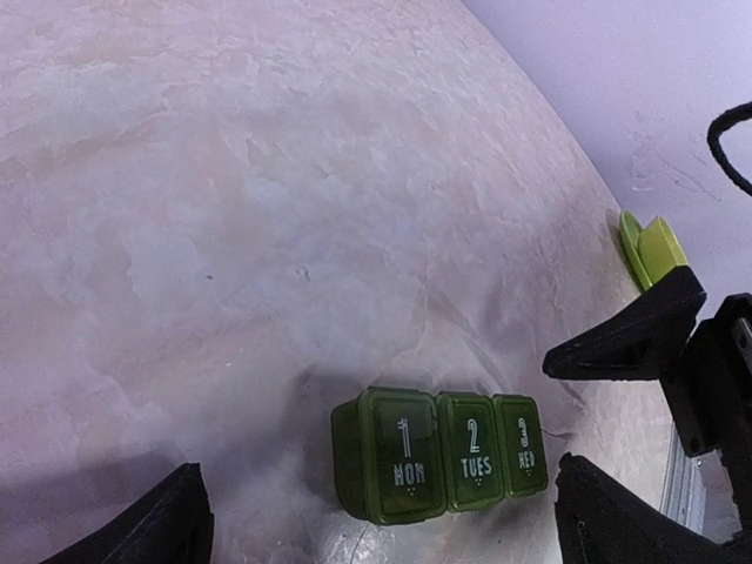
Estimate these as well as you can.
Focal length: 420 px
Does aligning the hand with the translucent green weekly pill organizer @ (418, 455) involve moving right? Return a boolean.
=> true
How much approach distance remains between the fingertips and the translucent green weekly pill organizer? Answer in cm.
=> 1.8
